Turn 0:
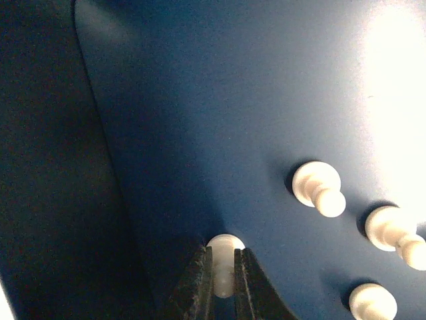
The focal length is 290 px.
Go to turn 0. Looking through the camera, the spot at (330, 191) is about three inches away.
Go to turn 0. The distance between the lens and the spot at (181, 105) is four inches.
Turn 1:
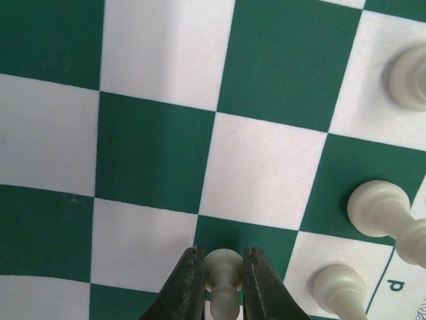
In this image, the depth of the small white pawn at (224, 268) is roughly four inches.
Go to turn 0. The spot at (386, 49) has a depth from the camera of four inches.
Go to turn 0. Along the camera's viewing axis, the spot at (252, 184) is four inches out.
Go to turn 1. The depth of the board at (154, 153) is four inches.
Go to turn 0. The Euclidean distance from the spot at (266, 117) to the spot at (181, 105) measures one inch.
